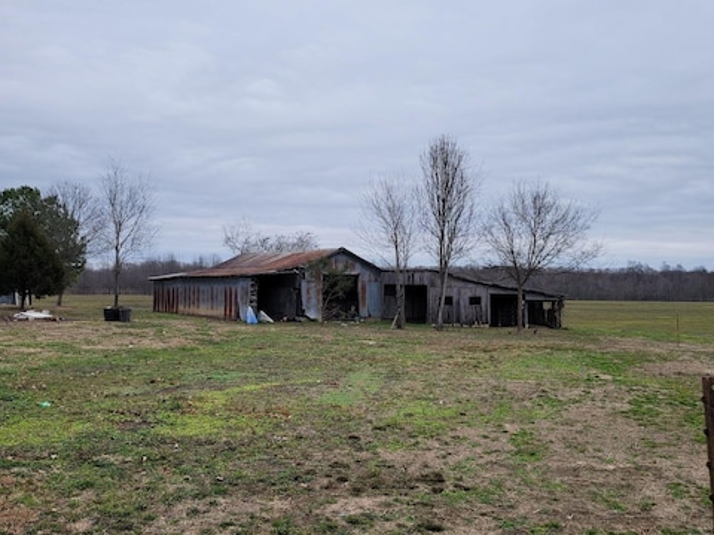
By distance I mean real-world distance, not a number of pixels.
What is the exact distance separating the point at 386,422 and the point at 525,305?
28.0 meters

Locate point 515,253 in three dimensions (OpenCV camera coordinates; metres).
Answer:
(7.81, -0.69, 30.50)

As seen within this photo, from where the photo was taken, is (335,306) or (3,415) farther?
(335,306)

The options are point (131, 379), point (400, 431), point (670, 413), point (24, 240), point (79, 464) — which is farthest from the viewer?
point (24, 240)

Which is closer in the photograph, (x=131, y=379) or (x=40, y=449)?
(x=40, y=449)

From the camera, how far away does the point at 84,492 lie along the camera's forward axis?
5.11 meters

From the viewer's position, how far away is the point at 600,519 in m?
4.80

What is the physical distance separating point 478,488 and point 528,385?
6.22m

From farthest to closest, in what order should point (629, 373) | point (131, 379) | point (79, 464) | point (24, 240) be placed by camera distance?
point (24, 240)
point (629, 373)
point (131, 379)
point (79, 464)

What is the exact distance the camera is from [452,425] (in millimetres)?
7901

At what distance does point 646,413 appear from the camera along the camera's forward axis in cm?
890

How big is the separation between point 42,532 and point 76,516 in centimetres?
31

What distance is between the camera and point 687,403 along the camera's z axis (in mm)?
9668

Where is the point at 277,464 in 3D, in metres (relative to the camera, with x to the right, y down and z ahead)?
(-0.78, 1.93, 6.06)

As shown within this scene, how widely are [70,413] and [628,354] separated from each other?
1520 cm

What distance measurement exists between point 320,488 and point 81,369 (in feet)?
27.8

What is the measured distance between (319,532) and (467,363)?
424 inches

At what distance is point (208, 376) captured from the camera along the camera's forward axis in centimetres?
1167

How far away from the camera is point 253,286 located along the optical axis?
31.4 metres

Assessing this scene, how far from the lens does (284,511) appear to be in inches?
189

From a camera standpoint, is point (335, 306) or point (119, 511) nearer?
point (119, 511)

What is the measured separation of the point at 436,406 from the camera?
9.14 m

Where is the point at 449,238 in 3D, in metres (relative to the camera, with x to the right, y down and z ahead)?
(4.64, -1.44, 30.90)
